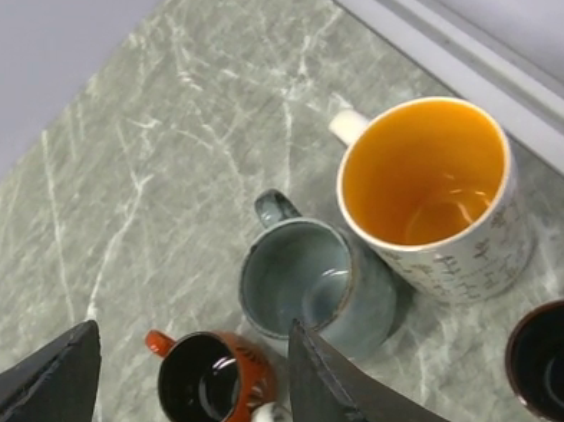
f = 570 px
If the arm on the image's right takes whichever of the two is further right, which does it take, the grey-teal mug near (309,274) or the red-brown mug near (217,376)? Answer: The grey-teal mug
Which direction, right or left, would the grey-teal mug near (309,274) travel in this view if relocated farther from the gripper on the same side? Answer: Right
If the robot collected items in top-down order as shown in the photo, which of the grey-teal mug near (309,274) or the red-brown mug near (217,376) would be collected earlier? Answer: The grey-teal mug
